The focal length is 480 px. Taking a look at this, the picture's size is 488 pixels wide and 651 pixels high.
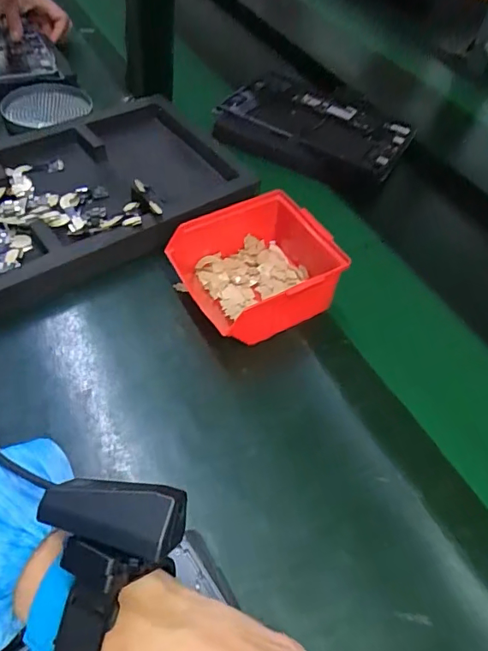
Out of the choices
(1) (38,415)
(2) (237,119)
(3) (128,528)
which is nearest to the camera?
(3) (128,528)

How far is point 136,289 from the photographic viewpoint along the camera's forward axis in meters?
0.464

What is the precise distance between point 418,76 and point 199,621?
4.183 ft

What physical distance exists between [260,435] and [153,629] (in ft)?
0.588

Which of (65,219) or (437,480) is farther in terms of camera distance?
(65,219)

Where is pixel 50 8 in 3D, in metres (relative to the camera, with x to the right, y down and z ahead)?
(-0.294, -0.480, 0.727)

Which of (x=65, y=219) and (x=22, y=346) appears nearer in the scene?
(x=22, y=346)

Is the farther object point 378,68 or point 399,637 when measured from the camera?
point 378,68

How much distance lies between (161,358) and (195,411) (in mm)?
58

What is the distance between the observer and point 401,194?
719mm

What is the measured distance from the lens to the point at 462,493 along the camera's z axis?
37.4cm

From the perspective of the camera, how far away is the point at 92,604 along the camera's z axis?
237 millimetres

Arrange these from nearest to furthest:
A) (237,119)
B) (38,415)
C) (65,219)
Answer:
(38,415), (65,219), (237,119)

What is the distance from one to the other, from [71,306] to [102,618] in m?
0.291

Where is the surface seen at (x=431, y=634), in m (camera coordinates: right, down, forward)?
(0.123, 0.203, 0.315)

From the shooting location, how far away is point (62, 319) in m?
0.448

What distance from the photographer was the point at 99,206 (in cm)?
53.0

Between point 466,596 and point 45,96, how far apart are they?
73.2 centimetres

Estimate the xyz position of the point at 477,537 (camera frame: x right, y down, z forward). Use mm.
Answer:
(172, 156, 353)

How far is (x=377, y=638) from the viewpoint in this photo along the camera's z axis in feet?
1.032

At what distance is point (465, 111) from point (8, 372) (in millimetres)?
911

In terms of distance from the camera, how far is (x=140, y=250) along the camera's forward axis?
0.481 metres

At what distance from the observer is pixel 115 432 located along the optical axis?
0.383 meters
